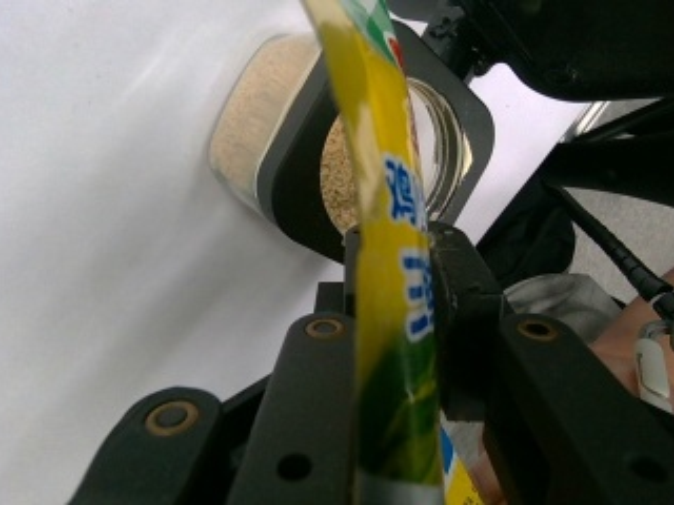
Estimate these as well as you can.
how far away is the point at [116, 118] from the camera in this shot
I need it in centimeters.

The depth is 18.0cm.

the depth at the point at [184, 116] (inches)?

7.5in, roughly.

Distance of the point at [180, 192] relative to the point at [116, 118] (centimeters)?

3.8cm or so.

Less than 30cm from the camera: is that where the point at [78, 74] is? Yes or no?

Yes.

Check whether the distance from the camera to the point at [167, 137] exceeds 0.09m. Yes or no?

Yes.

